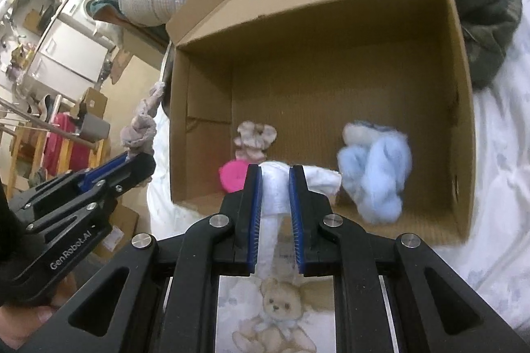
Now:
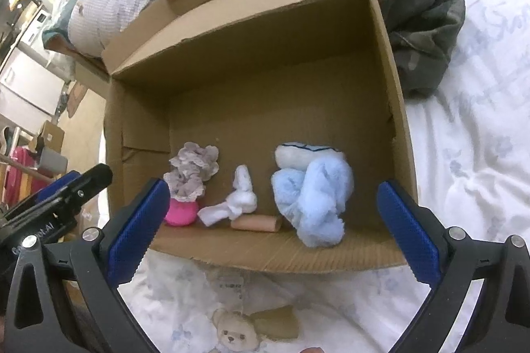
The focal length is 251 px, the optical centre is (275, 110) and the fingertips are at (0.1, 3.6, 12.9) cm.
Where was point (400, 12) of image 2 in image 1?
[463, 4]
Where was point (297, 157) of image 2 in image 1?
[367, 135]
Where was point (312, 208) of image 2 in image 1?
[376, 186]
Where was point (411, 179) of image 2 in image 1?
[472, 167]
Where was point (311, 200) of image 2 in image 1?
[374, 178]
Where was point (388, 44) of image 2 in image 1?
[462, 40]
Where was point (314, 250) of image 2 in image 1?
[373, 226]
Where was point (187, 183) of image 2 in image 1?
[249, 153]
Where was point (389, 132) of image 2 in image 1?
[449, 119]
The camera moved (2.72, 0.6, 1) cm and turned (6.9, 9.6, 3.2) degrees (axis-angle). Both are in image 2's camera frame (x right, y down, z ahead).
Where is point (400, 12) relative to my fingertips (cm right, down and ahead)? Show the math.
In image 1: (463, 4)
Lens distortion: too large to triangulate
Depth ≈ 22.1 cm
Right of the camera ≈ 12.8 cm
Down from the camera ≈ -10.1 cm
Offset = (right, down, depth) - fingertips = (12.8, -10.1, 22.1) - (0.1, 3.6, 12.9) = (12.7, -13.7, 9.2) cm
Would closing now pinch that exact spot? no
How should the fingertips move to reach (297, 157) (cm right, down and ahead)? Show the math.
In image 1: (367, 135)
Lens distortion: too large to triangulate
Depth ≈ 21.1 cm
Right of the camera = (x - centre x) * depth / focal length = (297 - 275) * 21.1 / 251 = 1.8 cm
Down from the camera = (y - centre y) * depth / focal length = (157 - 110) * 21.1 / 251 = 4.0 cm
Offset = (right, down, depth) - fingertips = (1.8, 4.0, 21.1) - (0.1, 3.6, 12.9) = (1.7, 0.4, 8.2) cm
Would closing now pinch that exact spot? no
